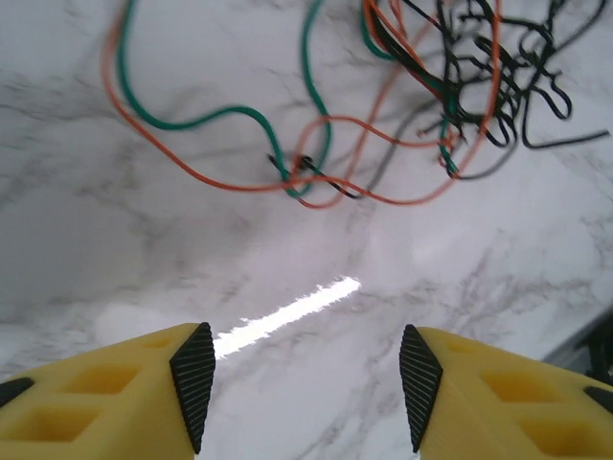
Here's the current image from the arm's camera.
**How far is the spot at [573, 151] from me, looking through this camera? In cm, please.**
I'd say 27.3 cm.

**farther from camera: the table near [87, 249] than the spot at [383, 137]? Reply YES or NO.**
NO

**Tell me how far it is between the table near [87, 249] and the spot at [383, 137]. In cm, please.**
Close to 14.6 cm.

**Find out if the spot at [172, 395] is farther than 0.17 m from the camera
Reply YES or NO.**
NO

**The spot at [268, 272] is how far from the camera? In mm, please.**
About 171 mm from the camera.

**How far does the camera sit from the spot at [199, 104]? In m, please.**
About 0.153 m from the camera.

